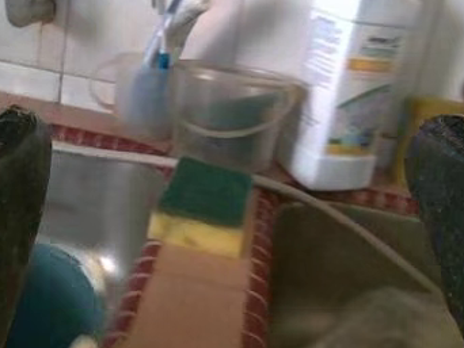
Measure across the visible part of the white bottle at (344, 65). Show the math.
Actual span ≈ 8.1 cm
Edges: (305, 54), (393, 79)
Apparent span = √((393 − 305)² + (79 − 54)²) = 91 px
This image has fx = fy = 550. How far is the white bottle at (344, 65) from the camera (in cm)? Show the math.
Depth = focal length × actual span ÷ apparent span = 550 × 8.1 ÷ 91 = 49.0 cm
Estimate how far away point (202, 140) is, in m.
0.493
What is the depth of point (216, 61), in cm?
59.9
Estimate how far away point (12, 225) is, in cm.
8.0
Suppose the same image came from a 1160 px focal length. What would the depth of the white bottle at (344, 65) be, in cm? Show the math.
Depth = focal length × actual span ÷ apparent span = 1160 × 8.1 ÷ 91 = 103.3 cm
